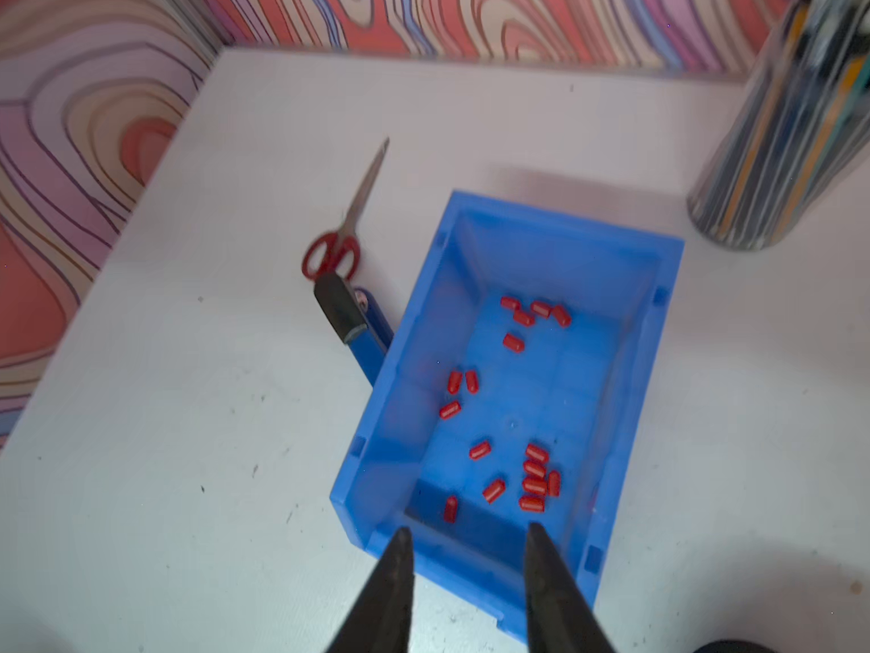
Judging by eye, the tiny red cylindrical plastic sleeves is 30.3 centimetres from the camera.
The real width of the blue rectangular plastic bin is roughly 15.9 centimetres.
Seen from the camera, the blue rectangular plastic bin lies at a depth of 25.1 centimetres.
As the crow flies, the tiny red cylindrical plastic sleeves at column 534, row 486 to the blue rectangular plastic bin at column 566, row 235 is 18.2 centimetres.
